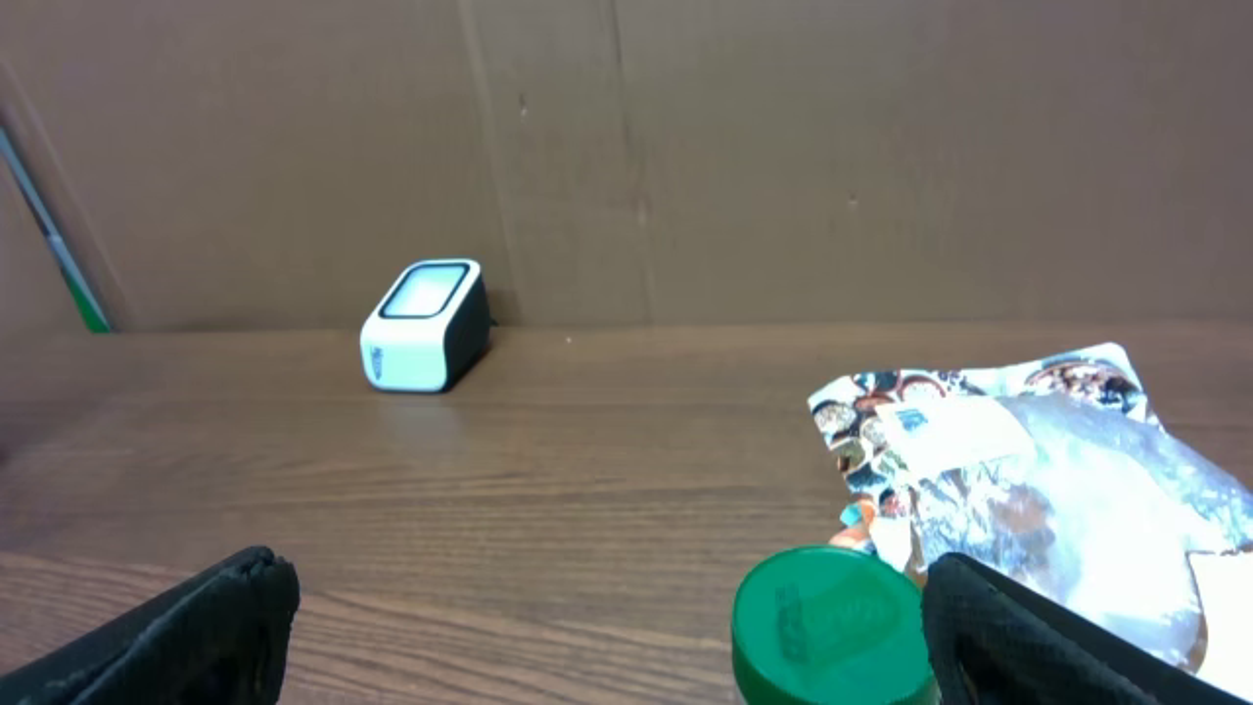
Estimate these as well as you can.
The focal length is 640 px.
(1) Find the foil bag and give the pixel.
Solution: [1019, 480]
(2) What's the grasp width for the scanner, in inches?
Solution: 4.7 inches
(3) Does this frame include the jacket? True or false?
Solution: false
(4) At which pixel can you see a green cap, and how far away, in inches?
Solution: [829, 627], 8.0 inches
